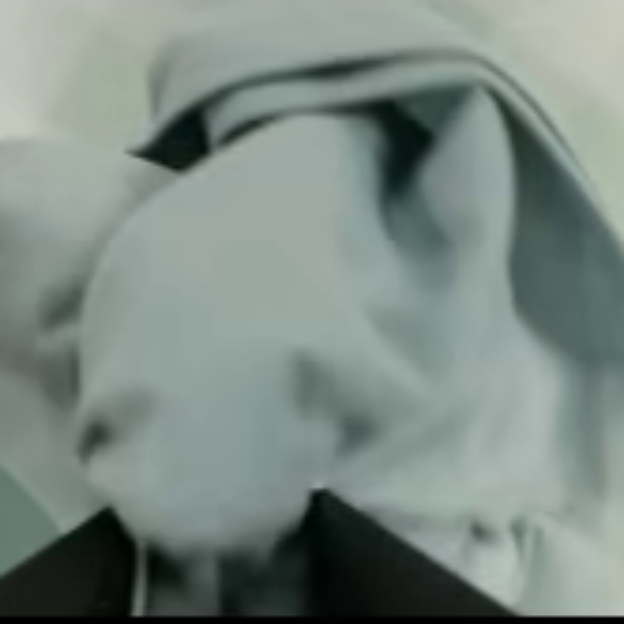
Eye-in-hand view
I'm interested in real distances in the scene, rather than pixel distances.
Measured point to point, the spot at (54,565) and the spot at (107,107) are 21.1 cm apart.
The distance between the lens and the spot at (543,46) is 31.6 cm.
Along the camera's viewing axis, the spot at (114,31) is 31.2 cm out.
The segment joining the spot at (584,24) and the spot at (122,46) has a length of 16.2 cm.
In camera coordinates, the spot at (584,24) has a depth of 31.6 cm.
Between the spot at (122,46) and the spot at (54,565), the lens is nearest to the spot at (54,565).
